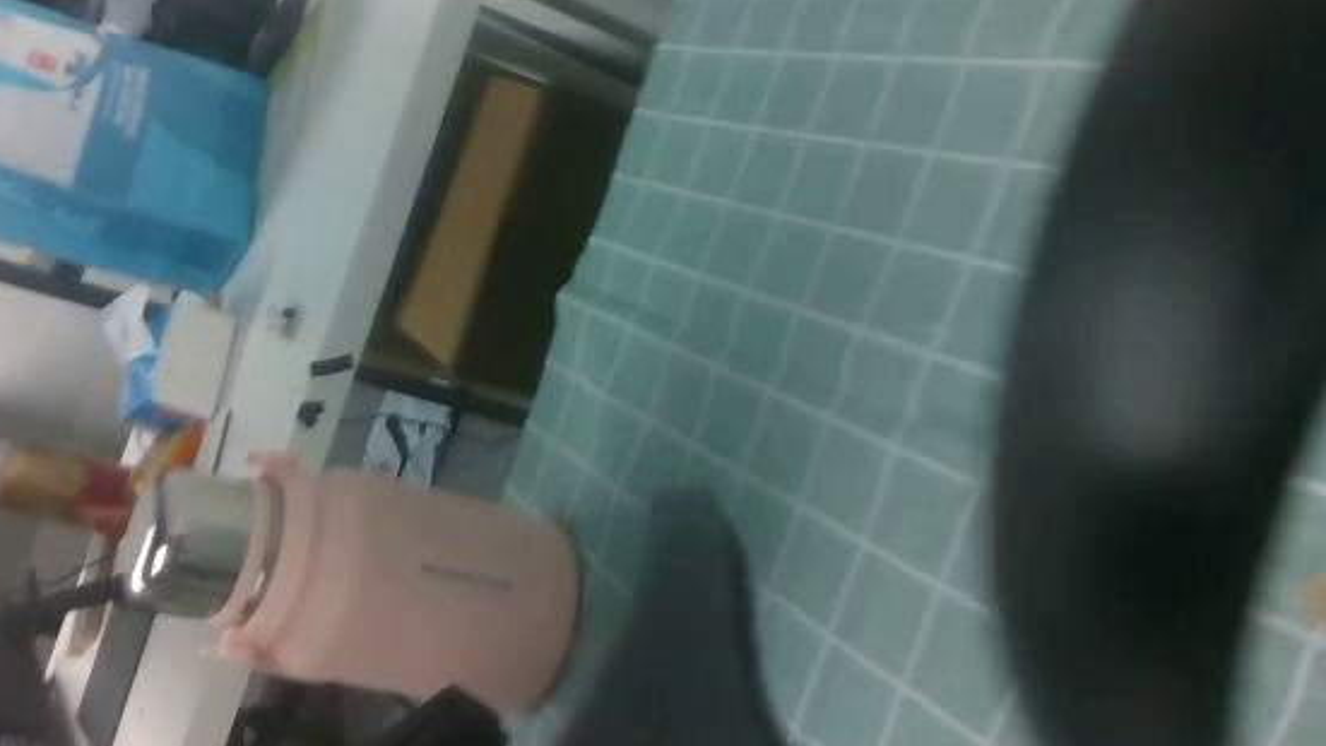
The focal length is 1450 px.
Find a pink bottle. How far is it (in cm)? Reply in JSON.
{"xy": [388, 605], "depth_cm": 73.6}
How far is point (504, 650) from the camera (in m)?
0.764
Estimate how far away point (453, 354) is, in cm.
201.1
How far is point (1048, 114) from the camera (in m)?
0.593
